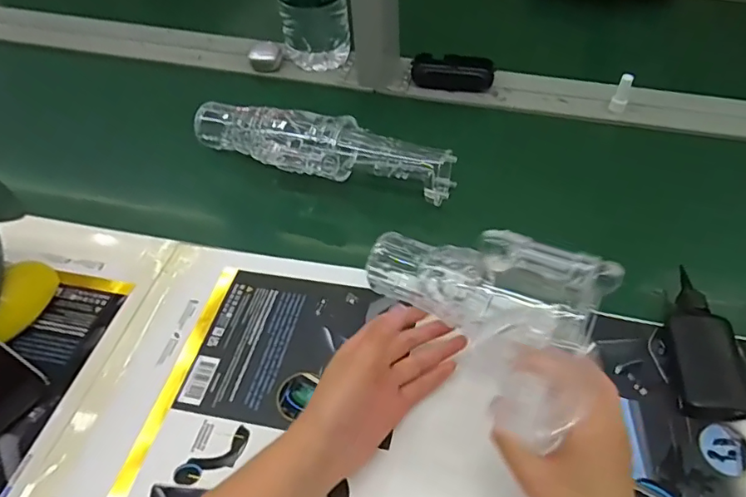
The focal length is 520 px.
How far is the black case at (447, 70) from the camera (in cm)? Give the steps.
Endpoints: (410, 70), (494, 75)
Physical span ≈ 11.5 cm
Span in the image = sqrt((494 - 410)^2 + (75 - 70)^2) = 84 px
Depth = focal length * physical span / span in the image = 520 * 11.5 / 84 = 71.2 cm
